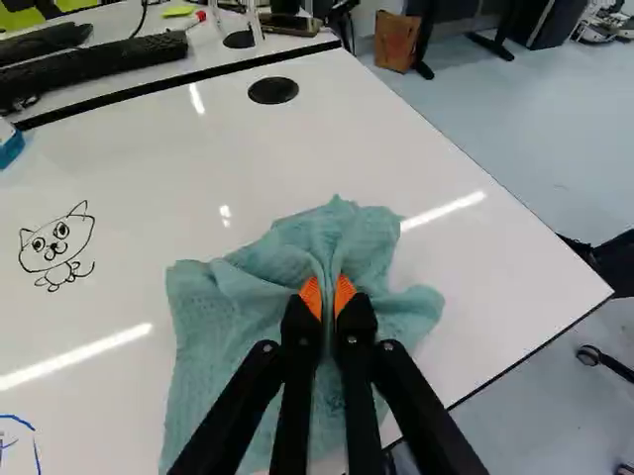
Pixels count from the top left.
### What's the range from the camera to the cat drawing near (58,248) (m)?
0.259

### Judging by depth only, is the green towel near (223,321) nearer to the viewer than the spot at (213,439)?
No.

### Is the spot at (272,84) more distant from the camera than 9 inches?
Yes.

